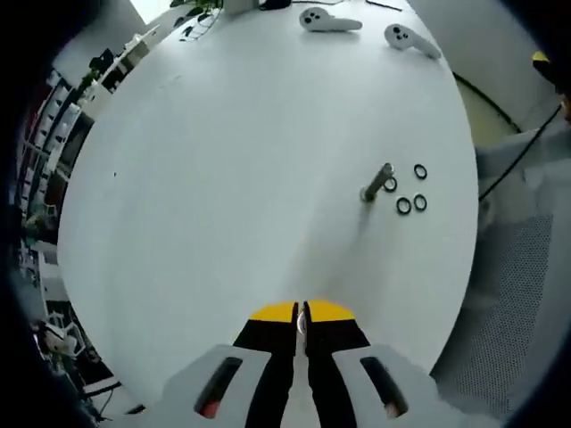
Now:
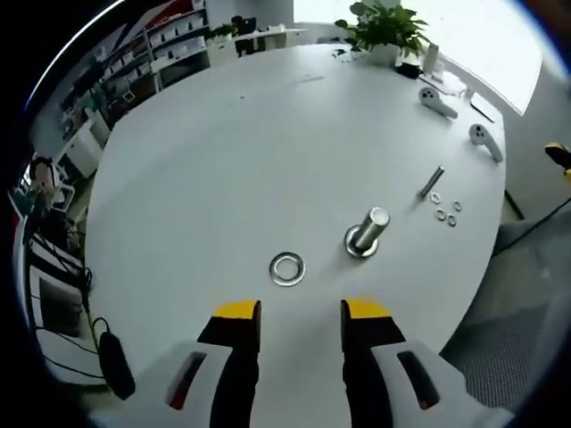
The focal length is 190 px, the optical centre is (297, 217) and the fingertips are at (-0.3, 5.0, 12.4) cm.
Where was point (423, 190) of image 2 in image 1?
[370, 191]
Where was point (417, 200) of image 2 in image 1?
[366, 204]
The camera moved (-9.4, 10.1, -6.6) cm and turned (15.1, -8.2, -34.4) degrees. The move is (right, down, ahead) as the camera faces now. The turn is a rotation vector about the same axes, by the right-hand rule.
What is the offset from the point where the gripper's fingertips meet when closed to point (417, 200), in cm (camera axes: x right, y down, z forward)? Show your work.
Same point in image 1: (366, 204)
Lens distortion: significant, but it mostly cancels in the depth
Without the rotation = (366, 204) rotated by (-15.1, 8.2, 34.4) degrees = (380, 308)
Disparity in y = 308 − 200 = 108 px
Pixels from centre = 308 − 217 = 91 px
Depth = (focal length × move down − pixels from centre × move ahead) ÷ disparity = (190 × 10.1 − 91 × (-6.6)) ÷ 108 = (1919 − (-600.6)) ÷ 108 = 2519.6 ÷ 108 = 23.3 cm
Right of the camera ≈ 17.1 cm
Down from the camera ≈ -2.5 cm
From the fingertips = (right, down, depth) − fingertips = (17.1, -2.5, 23.3) − (-0.3, 5.0, 12.4) = (17.4, -7.5, 10.9) cm
If I closed now, would that point be between the fingertips? no
